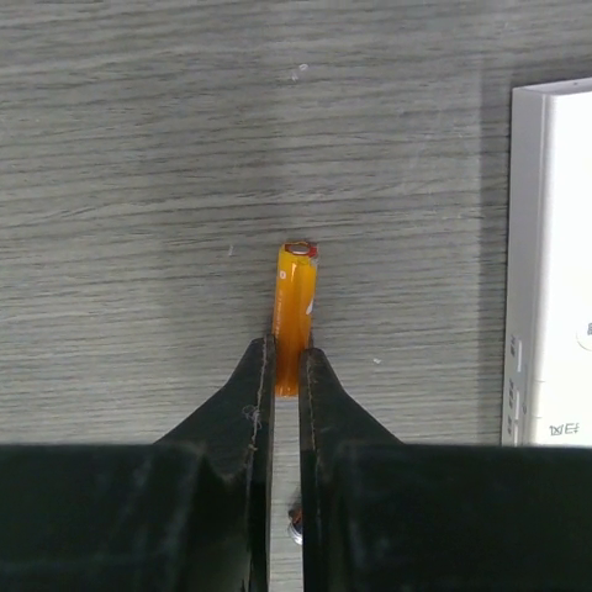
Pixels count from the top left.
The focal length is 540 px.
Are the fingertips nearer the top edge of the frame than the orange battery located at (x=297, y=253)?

no

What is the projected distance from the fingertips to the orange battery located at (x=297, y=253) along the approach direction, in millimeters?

13 mm

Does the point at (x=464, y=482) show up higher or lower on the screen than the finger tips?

lower

